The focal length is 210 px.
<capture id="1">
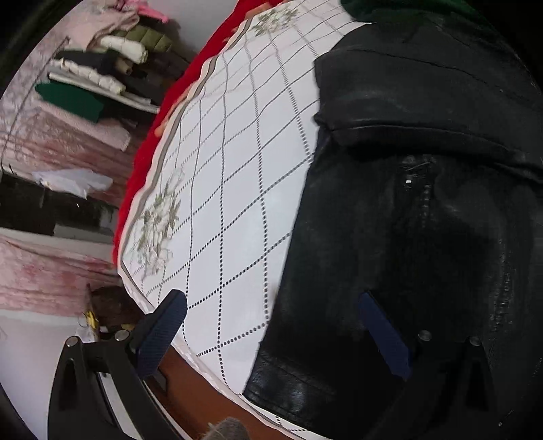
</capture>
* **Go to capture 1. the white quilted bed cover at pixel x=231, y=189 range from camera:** 23.7 cm
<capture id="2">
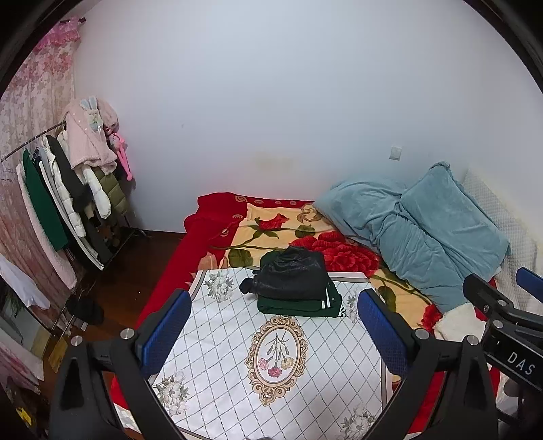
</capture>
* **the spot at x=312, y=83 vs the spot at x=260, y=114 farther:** the spot at x=260, y=114
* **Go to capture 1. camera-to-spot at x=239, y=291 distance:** 19.4 cm
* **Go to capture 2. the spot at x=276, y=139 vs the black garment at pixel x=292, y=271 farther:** the spot at x=276, y=139
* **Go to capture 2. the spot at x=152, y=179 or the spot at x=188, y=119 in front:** the spot at x=188, y=119
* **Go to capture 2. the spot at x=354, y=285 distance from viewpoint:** 84.3 cm
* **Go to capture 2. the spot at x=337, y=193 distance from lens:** 115.1 cm
